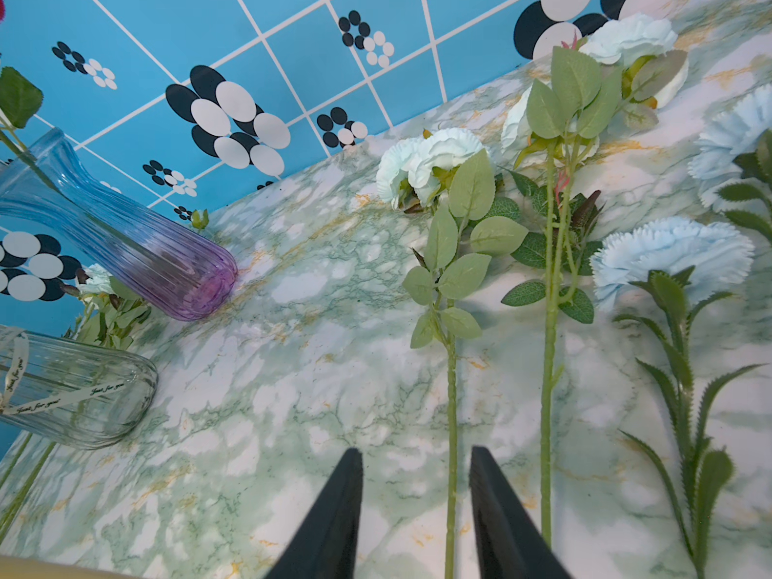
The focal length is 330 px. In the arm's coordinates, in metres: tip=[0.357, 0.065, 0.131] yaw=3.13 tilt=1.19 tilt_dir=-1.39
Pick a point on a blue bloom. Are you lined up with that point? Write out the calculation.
Blue bloom: pixel (673, 244)
Going straight down, the gripper lands at: (504, 516)
Offset right in the picture ≈ 0.115 m
Offset up in the picture ≈ 0.097 m
Picture right, in the arm's axes = (cos(yaw), sin(yaw)) = (cos(3.13), sin(3.13)) = (-1.000, 0.012)
Picture up, in the arm's axes = (-sin(yaw), cos(yaw)) = (-0.012, -1.000)
Move = offset right * picture right + offset up * picture up = 0.115 * (-1.000, 0.012) + 0.097 * (-0.012, -1.000) = (-0.116, -0.096) m
New position = tip + move = (0.357, 0.065) + (-0.116, -0.096) = (0.241, -0.031) m
Distance to move = sqrt((-0.116)^2 + (-0.096)^2) = 0.151 m
Lined up (within 0.02 m)? 0.151 >= 0.02, so no
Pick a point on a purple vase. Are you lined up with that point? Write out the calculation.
Purple vase: pixel (166, 262)
Going straight down, the gripper lands at: (504, 516)
Offset right in the picture ≈ -0.345 m
Offset up in the picture ≈ 0.240 m
Picture right, in the arm's axes = (cos(yaw), sin(yaw)) = (cos(3.13), sin(3.13)) = (-1.000, 0.012)
Picture up, in the arm's axes = (-sin(yaw), cos(yaw)) = (-0.012, -1.000)
Move = offset right * picture right + offset up * picture up = -0.345 * (-1.000, 0.012) + 0.240 * (-0.012, -1.000) = (0.342, -0.244) m
New position = tip + move = (0.357, 0.065) + (0.342, -0.244) = (0.699, -0.179) m
Distance to move = sqrt(0.342^2 + (-0.244)^2) = 0.420 m
Lined up (within 0.02 m)? 0.420 >= 0.02, so no
